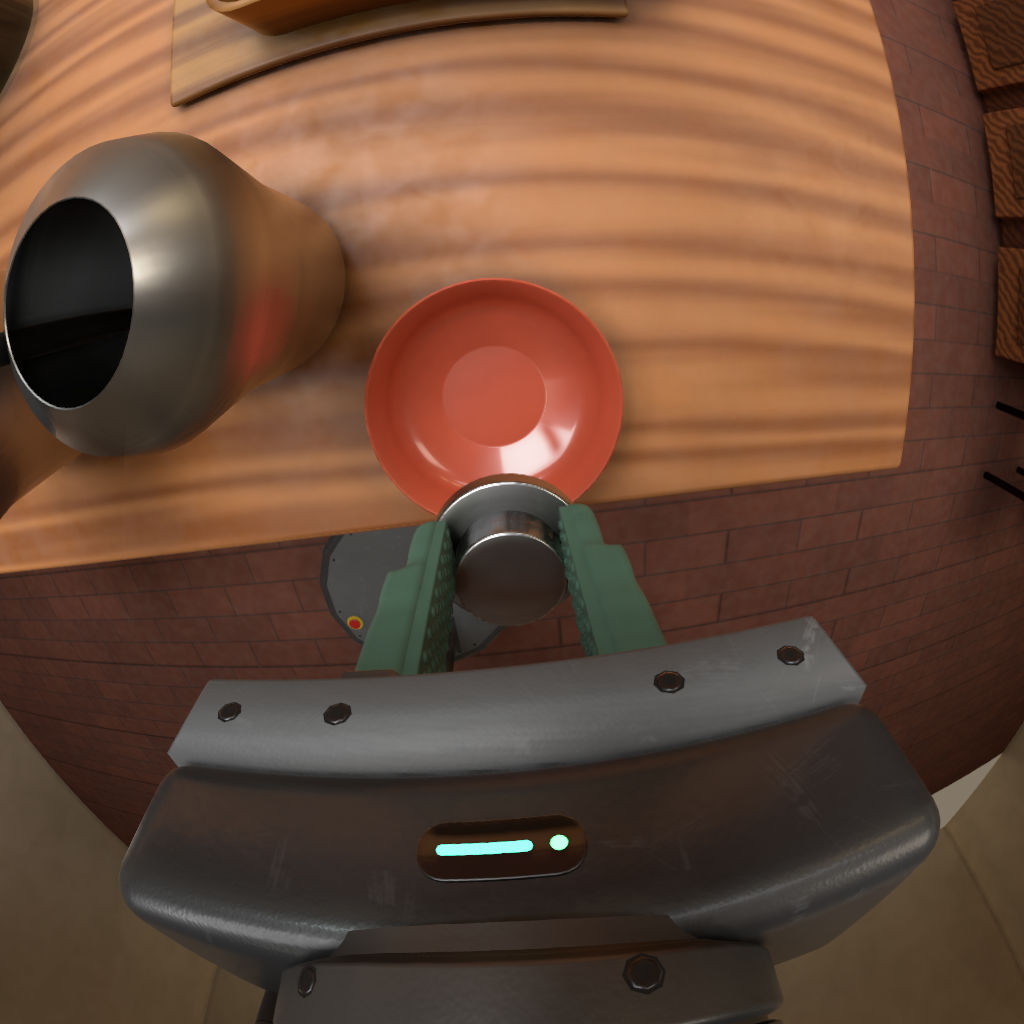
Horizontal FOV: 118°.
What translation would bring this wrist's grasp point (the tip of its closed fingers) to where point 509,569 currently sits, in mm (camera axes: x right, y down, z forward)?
(1, 9, -10)

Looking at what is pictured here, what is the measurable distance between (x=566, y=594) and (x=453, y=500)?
0.177 ft

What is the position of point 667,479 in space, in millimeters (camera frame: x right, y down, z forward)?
(142, -30, 437)

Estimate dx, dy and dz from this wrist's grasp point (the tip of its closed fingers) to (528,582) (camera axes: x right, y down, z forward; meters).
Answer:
(0.007, 0.013, -0.008)

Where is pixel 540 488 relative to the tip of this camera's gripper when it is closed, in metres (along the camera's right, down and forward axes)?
(0.011, -0.017, -0.004)

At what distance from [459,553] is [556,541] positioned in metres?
0.031

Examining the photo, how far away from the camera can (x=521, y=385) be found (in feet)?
1.281

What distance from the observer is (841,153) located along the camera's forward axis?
0.991 feet

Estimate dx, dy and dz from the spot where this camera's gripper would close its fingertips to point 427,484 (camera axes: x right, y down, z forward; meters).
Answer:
(-0.066, -0.031, 0.230)

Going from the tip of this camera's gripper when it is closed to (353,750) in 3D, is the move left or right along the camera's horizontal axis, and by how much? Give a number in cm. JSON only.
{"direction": "left", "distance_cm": 2.0}

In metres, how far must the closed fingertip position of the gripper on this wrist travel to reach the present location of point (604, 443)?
0.230

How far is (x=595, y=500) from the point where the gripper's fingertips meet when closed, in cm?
29.1

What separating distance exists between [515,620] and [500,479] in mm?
47

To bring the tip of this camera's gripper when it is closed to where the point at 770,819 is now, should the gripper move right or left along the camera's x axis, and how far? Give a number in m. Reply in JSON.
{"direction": "right", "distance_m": 0.031}

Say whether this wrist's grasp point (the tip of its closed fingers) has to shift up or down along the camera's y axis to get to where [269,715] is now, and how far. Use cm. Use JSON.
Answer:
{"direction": "down", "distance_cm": 2.4}

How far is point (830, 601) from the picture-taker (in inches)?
67.71

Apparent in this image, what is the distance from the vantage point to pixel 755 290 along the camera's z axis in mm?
364

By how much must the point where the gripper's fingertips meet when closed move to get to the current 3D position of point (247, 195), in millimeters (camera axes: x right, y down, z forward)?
(-119, -154, 9)

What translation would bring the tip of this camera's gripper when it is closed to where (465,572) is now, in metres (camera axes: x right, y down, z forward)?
(-0.013, 0.010, -0.010)

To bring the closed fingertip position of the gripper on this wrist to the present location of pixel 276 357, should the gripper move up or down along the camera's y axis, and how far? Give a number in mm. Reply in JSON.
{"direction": "up", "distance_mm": 101}
